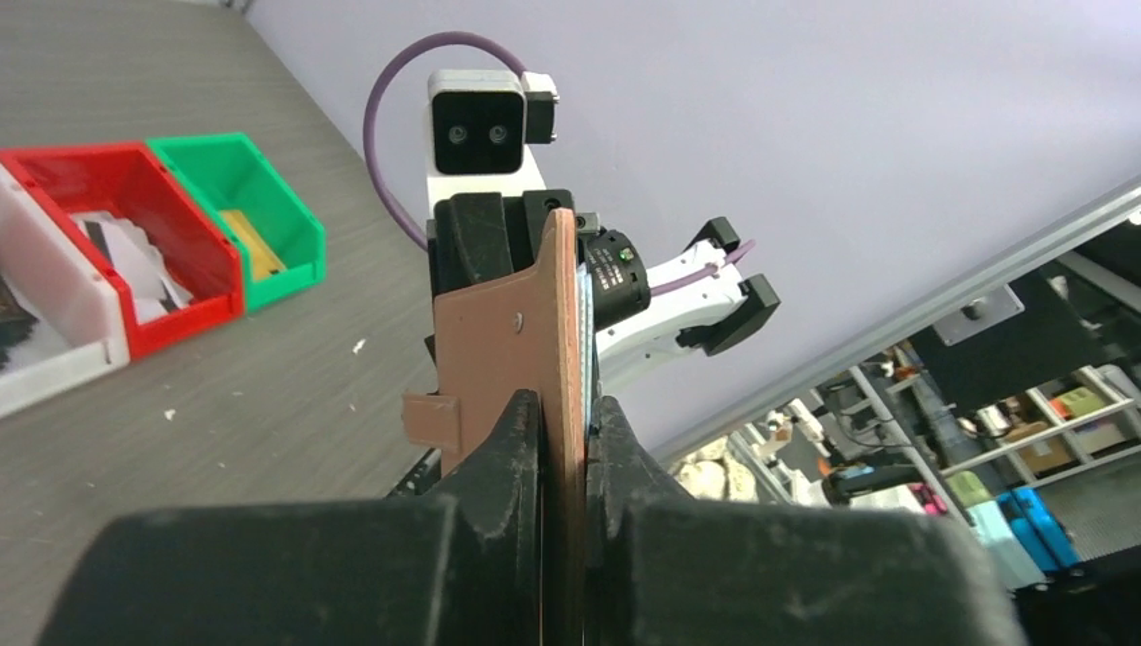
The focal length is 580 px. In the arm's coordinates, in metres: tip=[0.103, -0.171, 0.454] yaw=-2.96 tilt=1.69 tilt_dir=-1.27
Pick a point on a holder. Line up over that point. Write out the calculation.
Holder: pixel (505, 337)
Going straight down, the gripper lands: below the image
Gap right in the image ≈ -0.019 m
Gap up in the image ≈ 0.009 m
Image right, in the arm's axes = (cos(yaw), sin(yaw)) = (cos(-2.96), sin(-2.96)) = (-0.984, -0.181)
Image up, in the arm's axes = (-sin(yaw), cos(yaw)) = (0.181, -0.984)
Move = gap right * image right + gap up * image up = -0.019 * (-0.984, -0.181) + 0.009 * (0.181, -0.984) = (0.020, -0.005) m
Target = tip + move = (0.103, -0.171) + (0.020, -0.005) = (0.123, -0.176) m
Length of the move = sqrt(0.020^2 + (-0.005)^2) = 0.021 m
Already lined up (within 0.02 m)? 0.021 >= 0.02, so no
